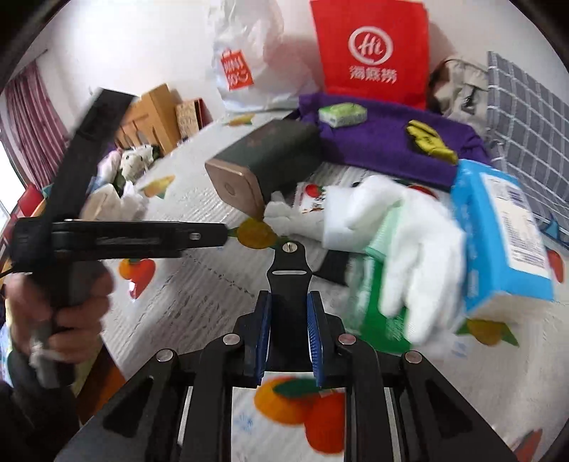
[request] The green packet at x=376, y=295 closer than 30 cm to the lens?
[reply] yes
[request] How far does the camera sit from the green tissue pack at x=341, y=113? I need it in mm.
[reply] 320
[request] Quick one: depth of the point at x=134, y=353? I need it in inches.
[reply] 6.2
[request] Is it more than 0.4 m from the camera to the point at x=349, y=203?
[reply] no
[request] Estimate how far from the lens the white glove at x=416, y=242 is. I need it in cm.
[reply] 13.4
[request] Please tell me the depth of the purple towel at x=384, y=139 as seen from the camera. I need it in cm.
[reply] 30.4
